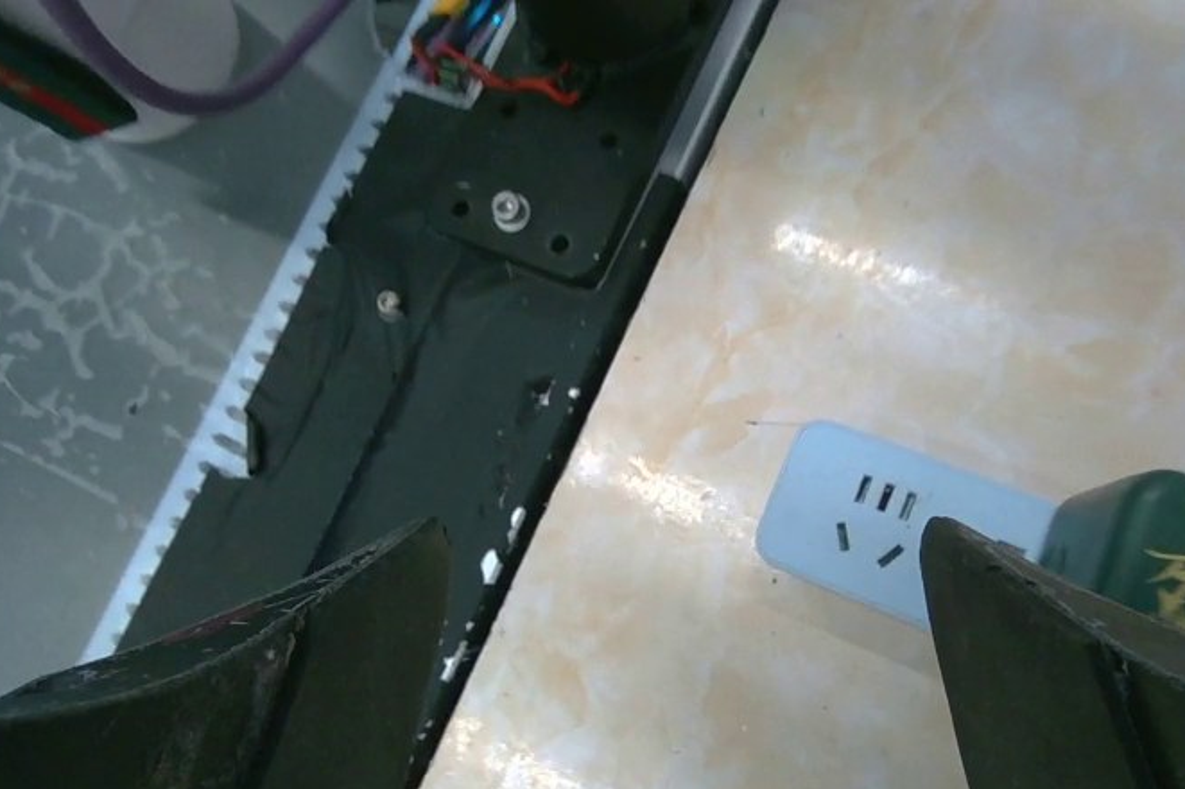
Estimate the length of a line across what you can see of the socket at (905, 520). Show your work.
Physical span ≈ 4.3 cm
Opposite edges: (872, 606), (930, 457)
Apparent span = √((930 - 872)² + (606 - 457)²) = 160 px
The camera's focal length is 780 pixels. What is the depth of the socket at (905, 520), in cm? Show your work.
Distance from the camera = focal length · physical span / apparent span = 780 · 4.3 / 160 = 21.0 cm
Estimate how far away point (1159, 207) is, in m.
0.241
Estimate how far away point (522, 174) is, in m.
0.268
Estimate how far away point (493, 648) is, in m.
0.251
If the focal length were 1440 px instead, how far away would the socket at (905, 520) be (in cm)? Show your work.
Distance from the camera = focal length · physical span / apparent span = 1440 · 4.3 / 160 = 38.7 cm
